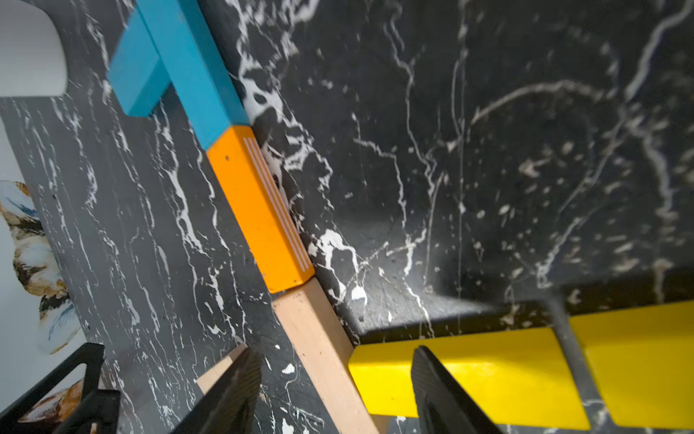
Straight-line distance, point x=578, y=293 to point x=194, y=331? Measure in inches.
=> 10.8
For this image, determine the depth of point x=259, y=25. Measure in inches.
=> 4.7
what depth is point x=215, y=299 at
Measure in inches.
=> 7.9
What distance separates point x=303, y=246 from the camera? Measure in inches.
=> 5.4
